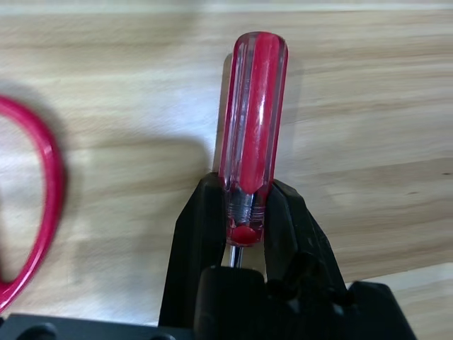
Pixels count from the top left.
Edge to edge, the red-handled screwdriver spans 2.0 centimeters.
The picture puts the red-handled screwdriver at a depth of 10.1 centimeters.
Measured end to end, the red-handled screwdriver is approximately 8.0 centimeters.
